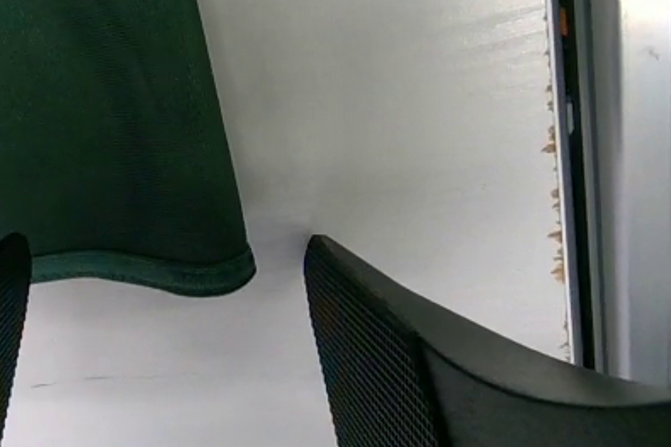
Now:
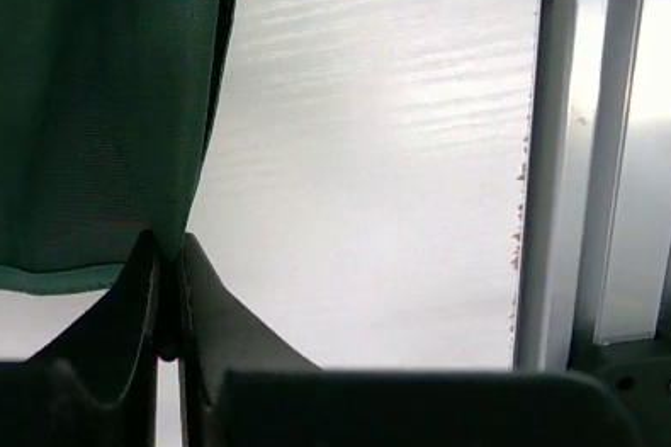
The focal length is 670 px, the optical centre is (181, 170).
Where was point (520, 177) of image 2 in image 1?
[549, 148]
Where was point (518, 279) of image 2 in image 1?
[569, 297]
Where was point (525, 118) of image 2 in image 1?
[545, 53]
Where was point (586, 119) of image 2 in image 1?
[658, 51]
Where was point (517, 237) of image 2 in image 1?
[557, 237]
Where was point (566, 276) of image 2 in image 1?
[651, 291]
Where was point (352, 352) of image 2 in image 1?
hidden
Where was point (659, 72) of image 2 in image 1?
out of view
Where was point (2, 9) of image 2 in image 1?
out of view
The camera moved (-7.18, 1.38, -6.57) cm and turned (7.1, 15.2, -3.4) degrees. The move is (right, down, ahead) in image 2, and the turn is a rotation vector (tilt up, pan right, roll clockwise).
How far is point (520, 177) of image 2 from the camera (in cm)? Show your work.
Match in image 1: (549, 148)
Lens distortion: small
With the camera's turn undone = (549, 148) rotated by (-7.1, -15.2, 3.4) degrees = (342, 245)
Parallax in x = 342 - 520 = -178 px
Pixels from centre = 342 - 181 = 161 px
Depth = (focal length · move right - pixels from centre · move ahead) / parallax = (670 · (-7.18) - 161 · (-6.57)) / (-178) = (-4810.6 - (-1057.77)) / (-178) = -3752.83 / (-178) = 21.1 cm
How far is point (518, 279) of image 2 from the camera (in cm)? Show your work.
Match in image 1: (569, 297)
Lens distortion: small
With the camera's turn undone = (569, 297) rotated by (-7.1, -15.2, 3.4) degrees = (357, 384)
Parallax in x = 357 - 518 = -161 px
Pixels from centre = 357 - 181 = 176 px
Depth = (focal length · move right - pixels from centre · move ahead) / parallax = (670 · (-7.18) - 176 · (-6.57)) / (-161) = (-4810.6 - (-1156.32)) / (-161) = -3654.28 / (-161) = 22.7 cm
